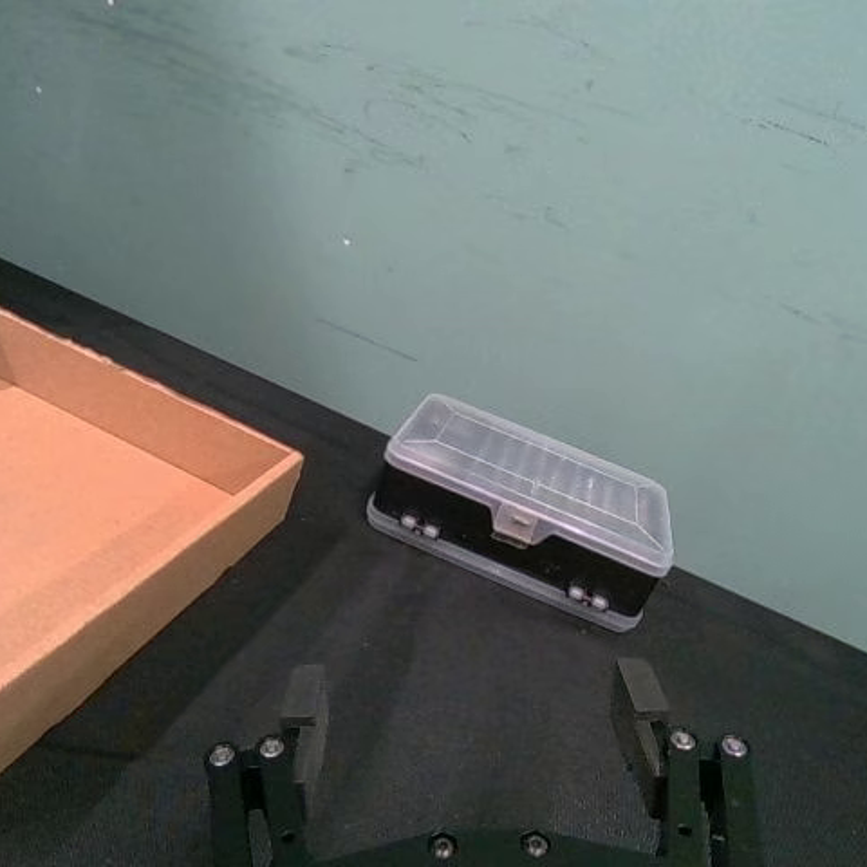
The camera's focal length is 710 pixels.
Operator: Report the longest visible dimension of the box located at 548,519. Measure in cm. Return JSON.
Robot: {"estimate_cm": 15.1}
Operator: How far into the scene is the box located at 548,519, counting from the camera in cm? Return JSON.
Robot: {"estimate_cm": 35.4}
